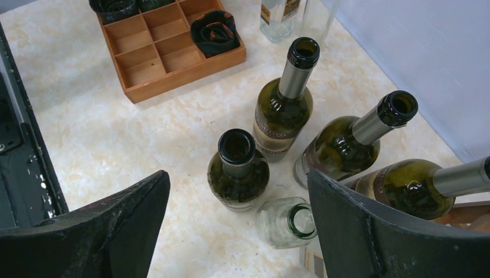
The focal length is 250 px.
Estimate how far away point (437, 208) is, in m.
0.271
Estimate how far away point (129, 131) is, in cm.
50.5
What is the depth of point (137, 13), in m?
0.542
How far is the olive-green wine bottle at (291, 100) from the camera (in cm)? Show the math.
Real span ~ 6.7 cm
Opposite edges: (266, 84), (311, 113)
Span in the image = sqrt((311 - 266)**2 + (113 - 84)**2) = 54 px
Distance from the camera = focal length * real span / span in the image = 250 * 6.7 / 54 = 31.0 cm
